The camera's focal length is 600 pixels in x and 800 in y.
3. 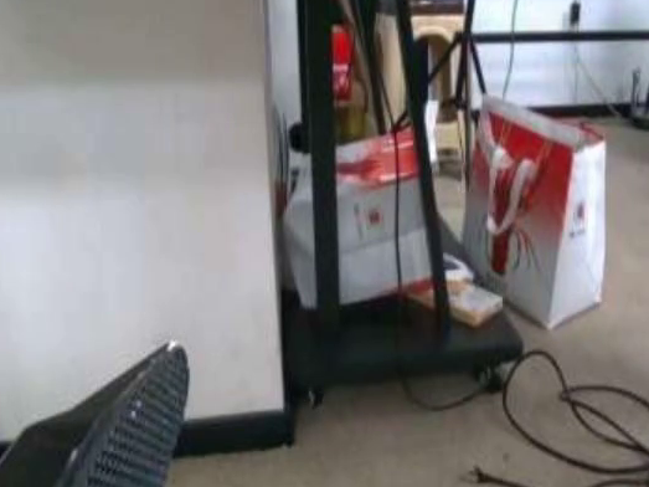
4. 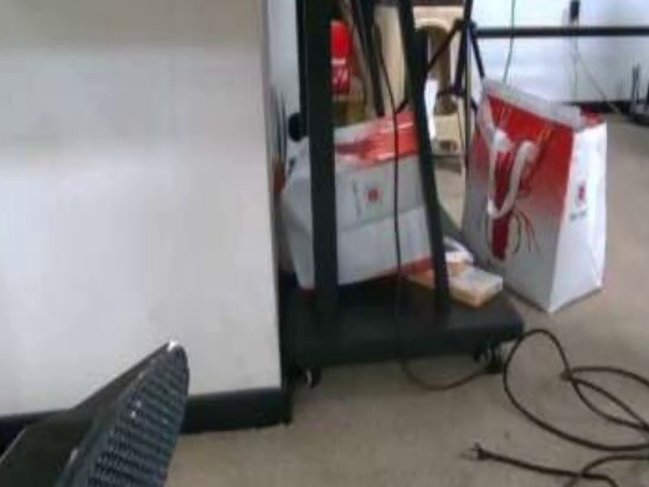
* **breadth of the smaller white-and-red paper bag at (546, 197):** 0.31 m
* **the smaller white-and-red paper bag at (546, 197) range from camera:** 1.20 m
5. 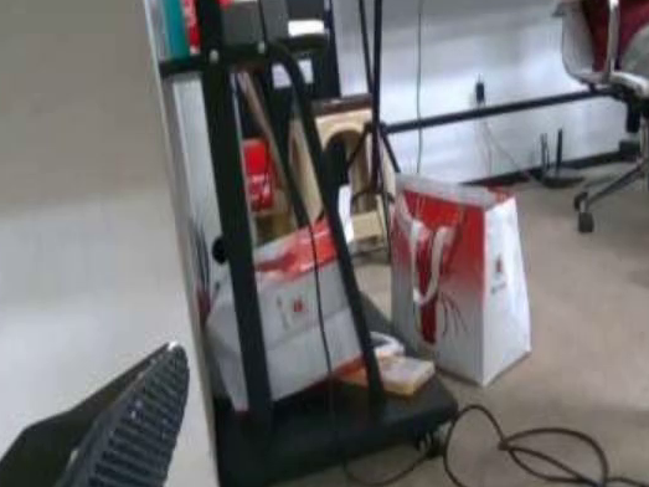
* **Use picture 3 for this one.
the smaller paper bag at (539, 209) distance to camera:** 1.23 m
